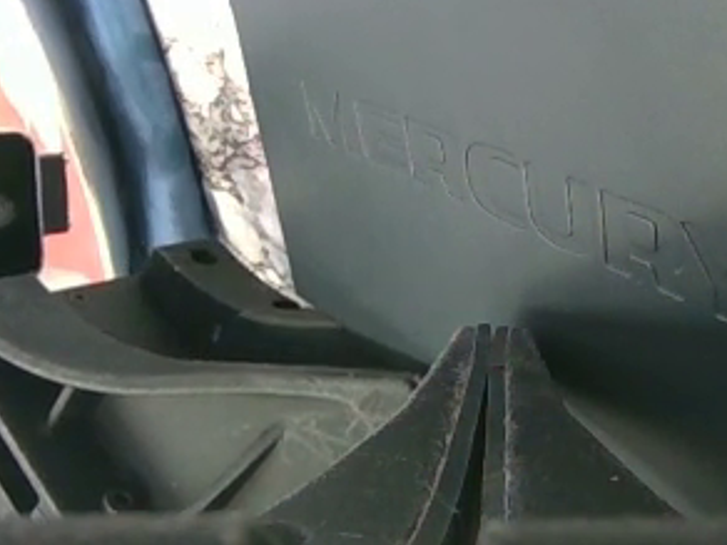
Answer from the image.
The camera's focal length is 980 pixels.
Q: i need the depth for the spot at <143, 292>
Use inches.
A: 10.6
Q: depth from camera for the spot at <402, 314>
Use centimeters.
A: 18.2
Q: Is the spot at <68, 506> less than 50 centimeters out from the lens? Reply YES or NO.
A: YES
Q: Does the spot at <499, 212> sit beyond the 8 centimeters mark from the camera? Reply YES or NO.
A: YES
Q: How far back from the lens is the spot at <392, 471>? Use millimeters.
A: 91
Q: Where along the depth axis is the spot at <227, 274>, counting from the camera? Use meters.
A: 0.267
